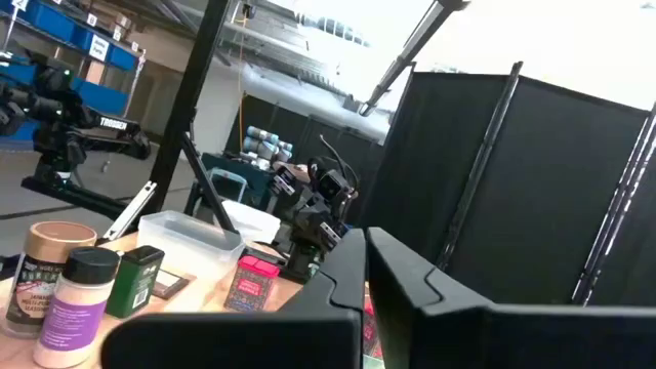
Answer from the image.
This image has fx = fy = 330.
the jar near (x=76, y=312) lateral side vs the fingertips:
Left
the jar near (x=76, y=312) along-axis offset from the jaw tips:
0.16 m
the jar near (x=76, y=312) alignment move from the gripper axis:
Left by 0.26 m; down by 0.17 m
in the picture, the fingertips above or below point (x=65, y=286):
Above
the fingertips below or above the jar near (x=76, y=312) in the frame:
Above
